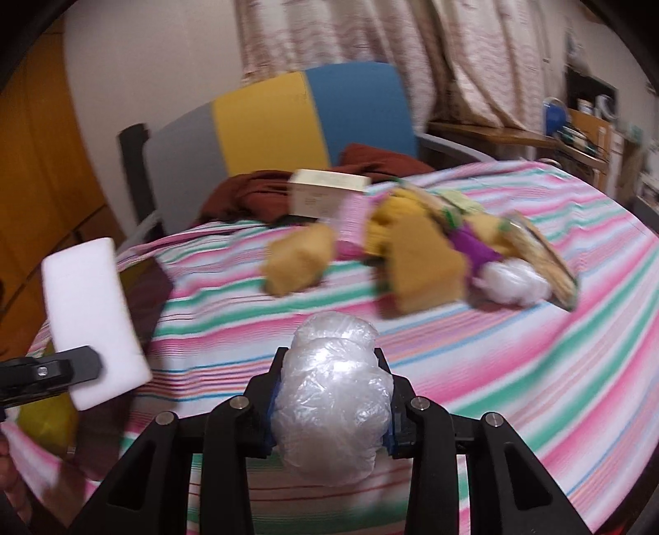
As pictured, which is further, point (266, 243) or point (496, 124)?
point (496, 124)

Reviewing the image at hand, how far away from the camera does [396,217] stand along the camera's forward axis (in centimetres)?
23.1

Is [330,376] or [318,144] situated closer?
[330,376]

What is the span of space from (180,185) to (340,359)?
1.08 meters

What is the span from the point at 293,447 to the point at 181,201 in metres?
1.09

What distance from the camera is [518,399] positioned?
118 mm

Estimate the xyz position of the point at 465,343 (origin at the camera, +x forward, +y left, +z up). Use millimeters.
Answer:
(164, -101, -41)

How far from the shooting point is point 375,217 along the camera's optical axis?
0.24 metres

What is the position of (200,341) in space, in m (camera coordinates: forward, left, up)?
(0.220, 0.123, -0.052)

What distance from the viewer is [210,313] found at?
0.24 metres

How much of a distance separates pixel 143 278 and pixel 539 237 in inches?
16.37

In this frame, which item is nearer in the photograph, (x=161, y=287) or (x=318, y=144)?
(x=161, y=287)

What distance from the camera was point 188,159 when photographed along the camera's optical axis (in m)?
0.81

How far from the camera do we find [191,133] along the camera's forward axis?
0.77 metres

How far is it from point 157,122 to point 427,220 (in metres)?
1.36

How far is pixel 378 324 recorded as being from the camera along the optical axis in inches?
7.74

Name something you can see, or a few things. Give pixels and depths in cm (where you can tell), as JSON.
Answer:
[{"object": "white carton", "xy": [325, 193], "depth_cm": 30.9}, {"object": "snack pack", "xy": [543, 255], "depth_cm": 16.3}, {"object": "pink bottle", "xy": [354, 214], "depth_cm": 26.3}, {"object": "crumpled clear plastic bag", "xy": [333, 391]}]

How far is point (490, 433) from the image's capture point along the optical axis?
0.06 meters
